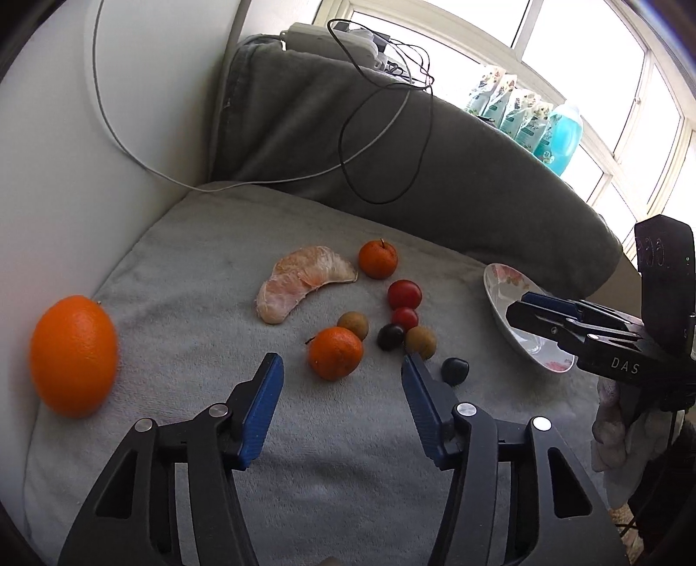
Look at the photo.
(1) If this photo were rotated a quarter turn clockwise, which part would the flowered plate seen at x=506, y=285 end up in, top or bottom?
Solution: bottom
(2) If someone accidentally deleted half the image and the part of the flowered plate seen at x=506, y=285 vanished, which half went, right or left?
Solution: right
